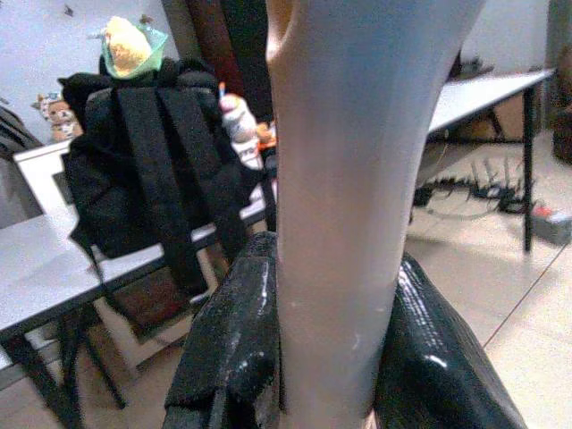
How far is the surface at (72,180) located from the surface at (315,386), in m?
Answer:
Approx. 0.614 m.
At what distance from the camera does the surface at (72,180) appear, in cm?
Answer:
Approx. 56.9 cm.
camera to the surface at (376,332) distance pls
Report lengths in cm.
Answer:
Approx. 6.2 cm.
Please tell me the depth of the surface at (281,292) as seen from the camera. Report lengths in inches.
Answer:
Approx. 2.5 in.
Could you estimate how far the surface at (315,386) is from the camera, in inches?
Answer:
Approx. 2.6 in.
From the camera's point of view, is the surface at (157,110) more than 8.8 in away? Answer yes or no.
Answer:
Yes.
